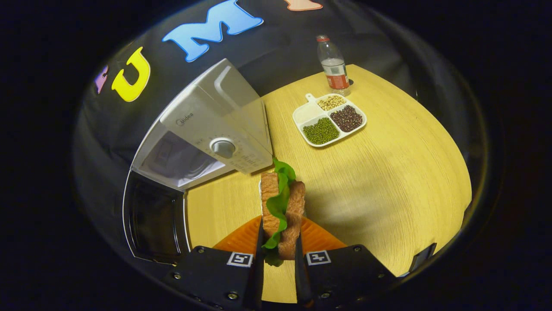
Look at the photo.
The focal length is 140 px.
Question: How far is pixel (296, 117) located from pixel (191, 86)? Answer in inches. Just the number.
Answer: 10.4

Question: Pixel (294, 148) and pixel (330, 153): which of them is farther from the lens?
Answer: pixel (294, 148)

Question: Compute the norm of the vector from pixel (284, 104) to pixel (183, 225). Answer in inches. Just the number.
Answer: 23.0

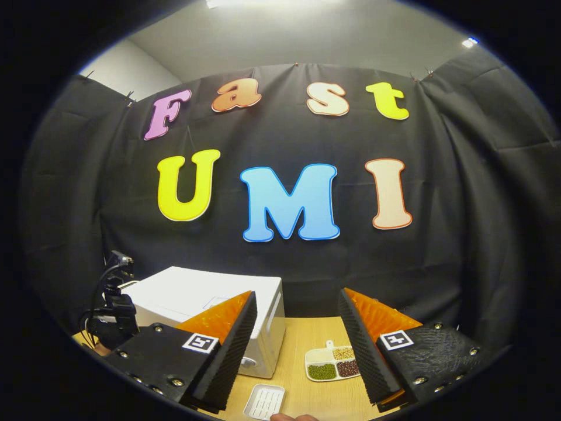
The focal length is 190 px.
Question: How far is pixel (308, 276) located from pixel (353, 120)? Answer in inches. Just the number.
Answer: 28.1

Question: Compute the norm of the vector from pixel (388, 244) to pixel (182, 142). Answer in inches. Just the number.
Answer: 37.7

